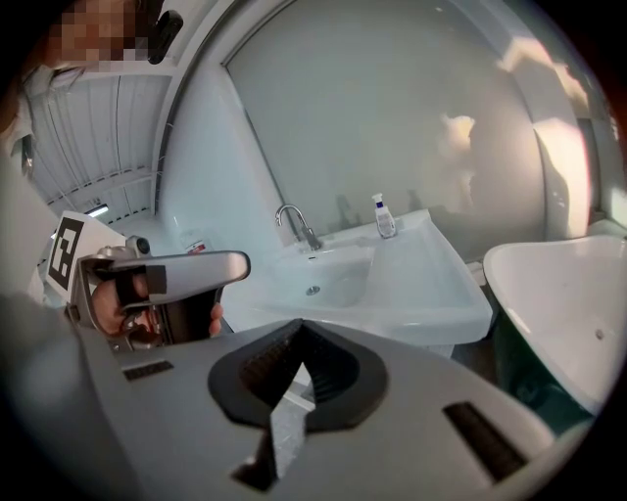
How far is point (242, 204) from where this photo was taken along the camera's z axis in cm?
91.9

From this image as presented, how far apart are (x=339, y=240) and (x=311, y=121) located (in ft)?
2.143

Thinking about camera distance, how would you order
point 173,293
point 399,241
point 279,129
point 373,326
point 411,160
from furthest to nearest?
1. point 279,129
2. point 411,160
3. point 399,241
4. point 373,326
5. point 173,293

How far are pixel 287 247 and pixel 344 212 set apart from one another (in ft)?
1.259

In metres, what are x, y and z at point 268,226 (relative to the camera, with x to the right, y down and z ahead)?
(-0.246, -0.147, 0.885)

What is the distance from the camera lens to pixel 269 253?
3.203 ft

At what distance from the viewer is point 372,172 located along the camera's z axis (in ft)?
2.050

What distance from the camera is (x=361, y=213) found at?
732 millimetres

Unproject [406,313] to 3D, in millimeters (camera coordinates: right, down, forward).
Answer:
(131, 86, 171)

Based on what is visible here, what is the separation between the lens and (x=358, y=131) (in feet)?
1.871

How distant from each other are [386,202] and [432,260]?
46.4 centimetres

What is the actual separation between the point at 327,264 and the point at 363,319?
44.3cm

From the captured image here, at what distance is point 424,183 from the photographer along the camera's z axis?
0.529 metres

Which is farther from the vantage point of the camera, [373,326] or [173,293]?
[373,326]

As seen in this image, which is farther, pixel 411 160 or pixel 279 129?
pixel 279 129

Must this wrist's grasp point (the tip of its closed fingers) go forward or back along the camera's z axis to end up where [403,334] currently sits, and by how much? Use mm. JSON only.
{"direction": "forward", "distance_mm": 62}

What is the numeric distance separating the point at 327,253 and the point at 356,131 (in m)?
0.601

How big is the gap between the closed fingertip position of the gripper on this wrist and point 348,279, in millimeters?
481

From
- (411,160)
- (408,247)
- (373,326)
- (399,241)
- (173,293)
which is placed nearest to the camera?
(173,293)

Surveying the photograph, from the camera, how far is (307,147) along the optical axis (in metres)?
0.715

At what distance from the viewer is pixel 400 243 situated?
439 mm

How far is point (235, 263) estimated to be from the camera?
10.8cm

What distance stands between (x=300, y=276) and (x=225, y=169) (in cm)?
88.1

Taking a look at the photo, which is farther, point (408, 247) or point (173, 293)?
point (408, 247)

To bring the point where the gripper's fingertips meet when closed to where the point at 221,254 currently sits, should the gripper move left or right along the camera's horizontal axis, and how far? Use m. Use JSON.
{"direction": "left", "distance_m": 0.059}

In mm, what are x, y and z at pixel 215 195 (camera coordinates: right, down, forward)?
(-758, -447, 1038)

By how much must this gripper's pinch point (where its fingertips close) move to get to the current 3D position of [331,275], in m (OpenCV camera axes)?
(0.102, 0.053, 0.509)
